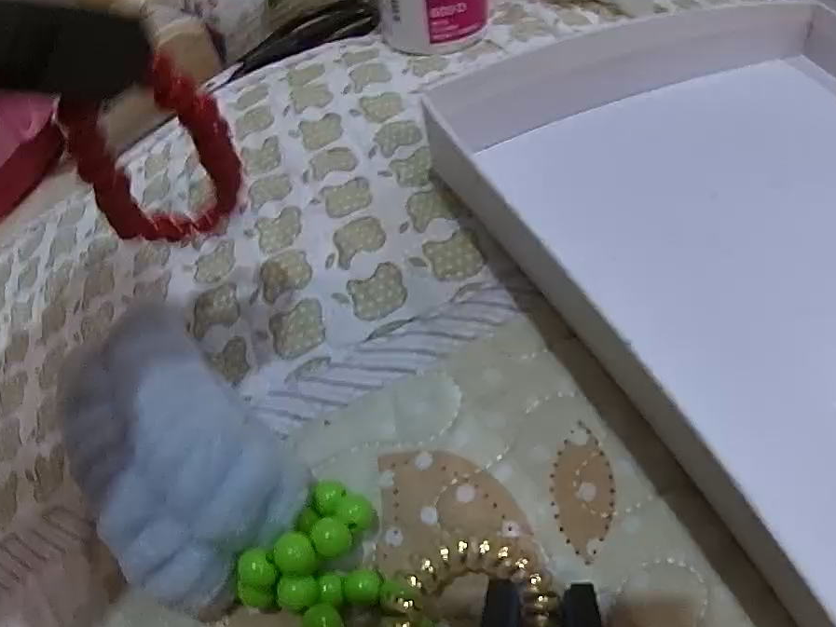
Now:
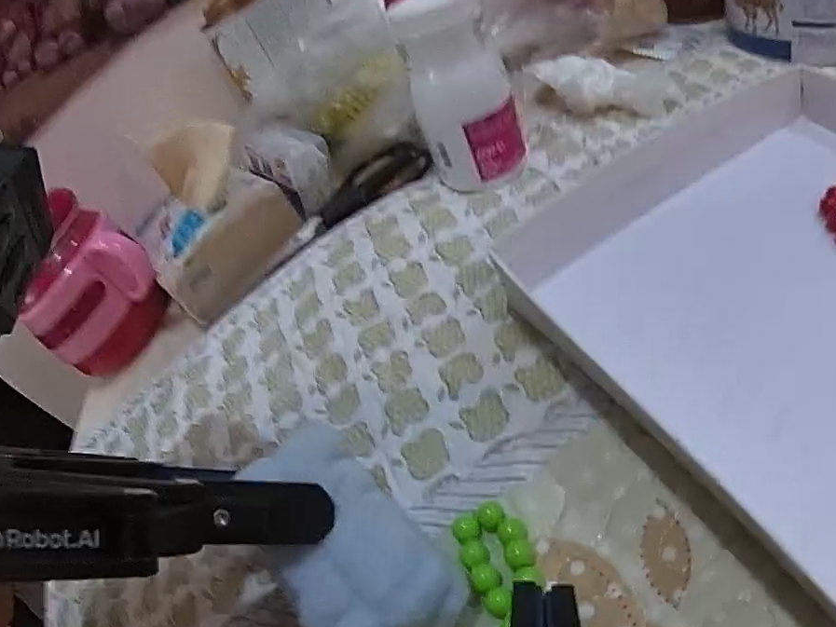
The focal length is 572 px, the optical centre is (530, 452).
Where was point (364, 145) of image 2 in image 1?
out of view
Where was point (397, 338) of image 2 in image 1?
[292, 193]
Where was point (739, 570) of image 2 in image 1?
[673, 526]
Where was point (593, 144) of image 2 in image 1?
[564, 27]
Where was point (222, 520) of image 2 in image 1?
moved
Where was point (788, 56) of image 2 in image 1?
out of view
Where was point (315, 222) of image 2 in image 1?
[234, 68]
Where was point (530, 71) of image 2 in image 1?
out of view
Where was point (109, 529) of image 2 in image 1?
moved
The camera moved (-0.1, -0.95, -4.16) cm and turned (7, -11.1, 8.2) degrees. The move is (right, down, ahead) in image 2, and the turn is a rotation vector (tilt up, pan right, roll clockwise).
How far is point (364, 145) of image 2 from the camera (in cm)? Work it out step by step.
In image 1: out of view, so can't triangulate
Depth ≈ 31.5 cm
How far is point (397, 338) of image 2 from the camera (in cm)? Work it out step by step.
In image 1: (292, 193)
Lens distortion: too large to triangulate
Depth ≈ 24.4 cm
